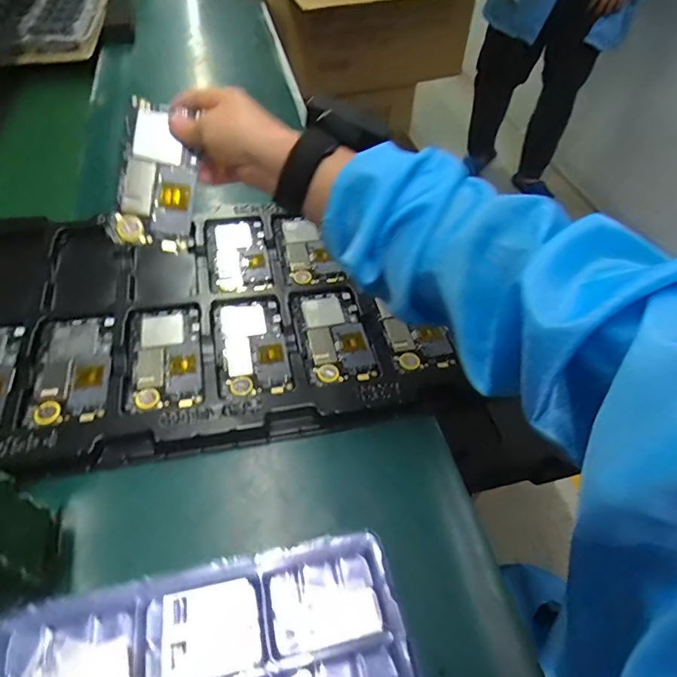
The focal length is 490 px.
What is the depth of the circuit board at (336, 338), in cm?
50.6
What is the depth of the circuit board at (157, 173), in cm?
41.7
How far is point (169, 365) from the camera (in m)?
0.470
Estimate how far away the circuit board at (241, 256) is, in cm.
57.7
